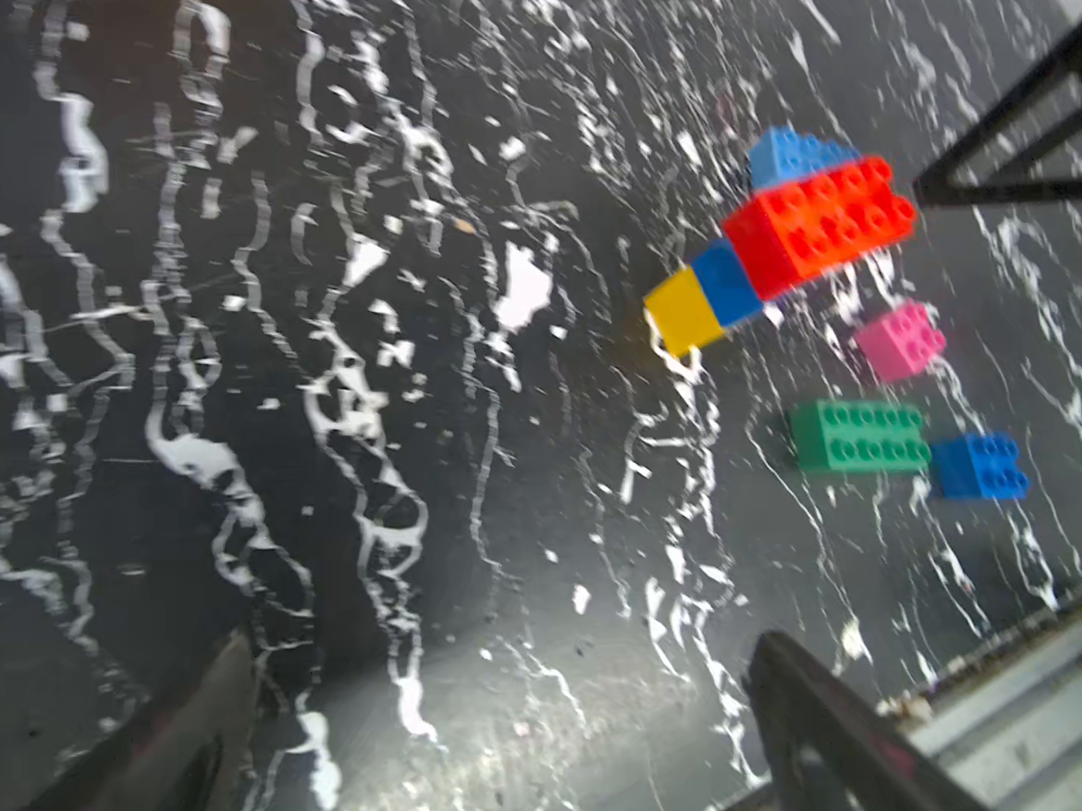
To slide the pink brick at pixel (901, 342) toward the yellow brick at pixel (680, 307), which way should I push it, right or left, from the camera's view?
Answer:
Left
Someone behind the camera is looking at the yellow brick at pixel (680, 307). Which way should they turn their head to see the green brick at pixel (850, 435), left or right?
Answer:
Right
